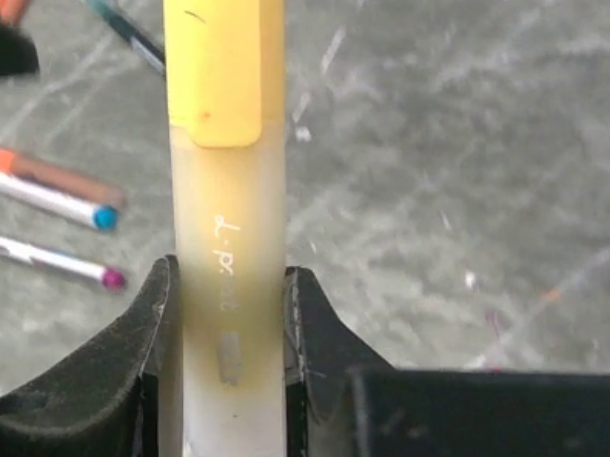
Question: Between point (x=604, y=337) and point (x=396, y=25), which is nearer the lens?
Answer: Point (x=604, y=337)

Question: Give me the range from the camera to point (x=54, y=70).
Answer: 40.8cm

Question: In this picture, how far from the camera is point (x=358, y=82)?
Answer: 34.4cm

